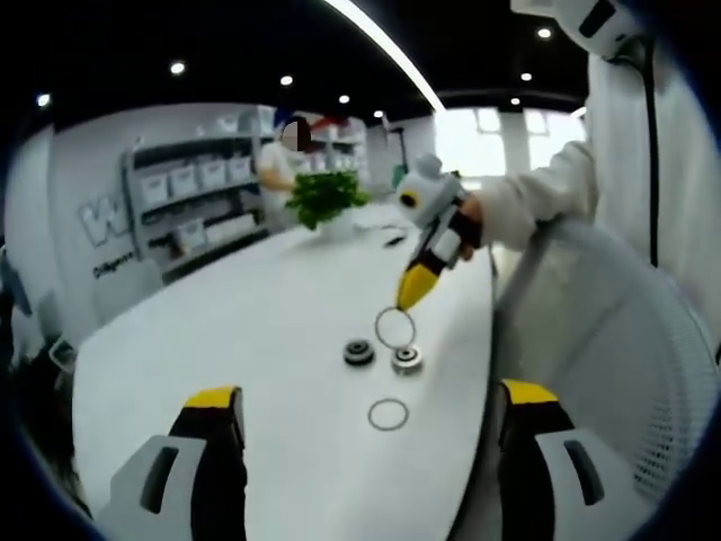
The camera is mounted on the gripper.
What's the depth to the spot at pixel [515, 233]? Roughly is fine.
Answer: Roughly 29 cm
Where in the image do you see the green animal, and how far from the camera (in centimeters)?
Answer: Not in the image
Tell me if the spot at pixel [167, 249] is nearer to the camera than 100 cm.
Answer: Nope
